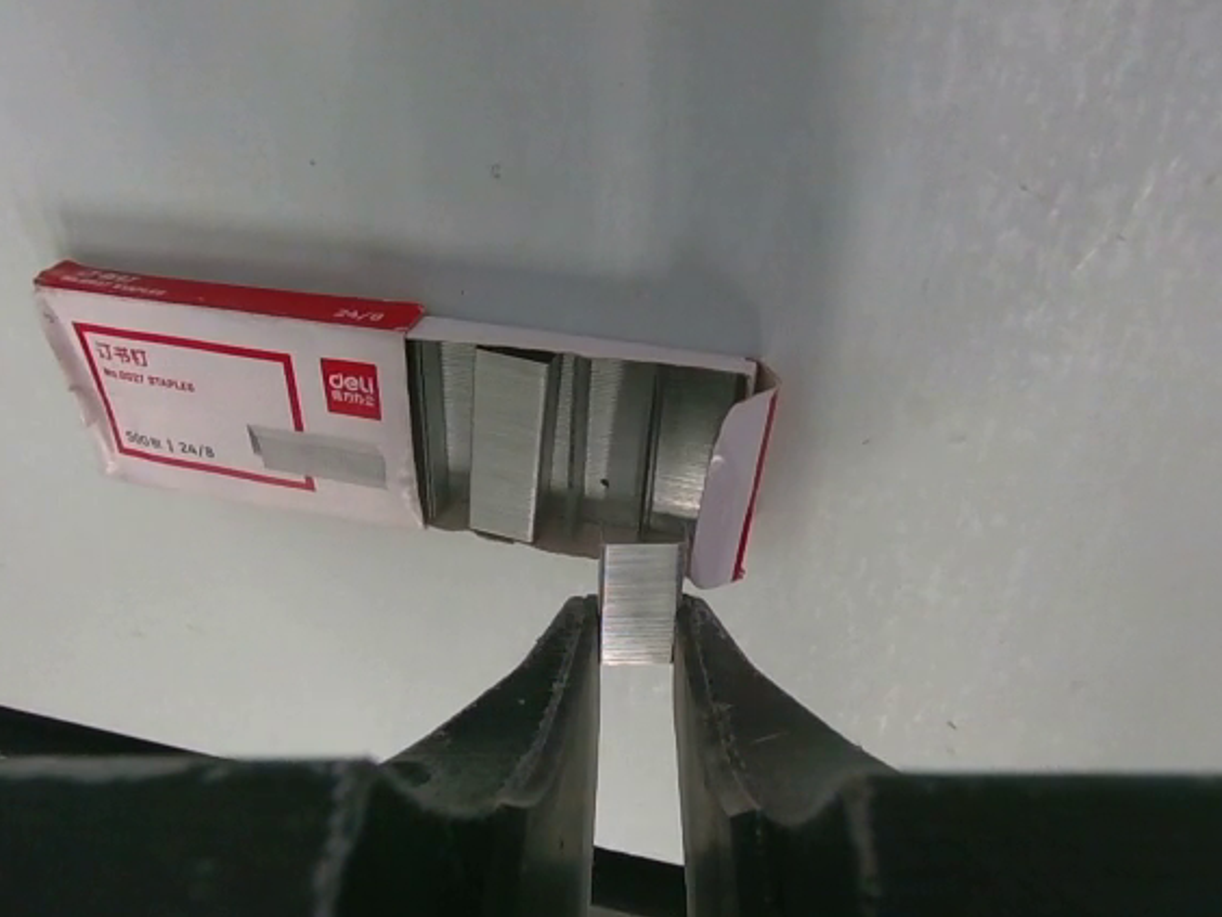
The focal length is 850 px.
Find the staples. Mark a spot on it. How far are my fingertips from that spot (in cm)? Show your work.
Where the fingertips would meet: at (637, 616), depth ≈ 14.9 cm
Staples: at (640, 586), depth ≈ 13.2 cm
Forward = object depth − fingertip depth = 13.2 − 14.9 = -1.7 cm
Right of the fingertips ≈ 0.1 cm
Down from the fingertips ≈ -0.7 cm
Total distance = √(forward² + right² + down²) = √((-1.7)² + 0.1² + (-0.7)²) = 1.8 cm
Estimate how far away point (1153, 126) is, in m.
0.106
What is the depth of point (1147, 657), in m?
0.151
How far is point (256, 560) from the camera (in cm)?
18.4
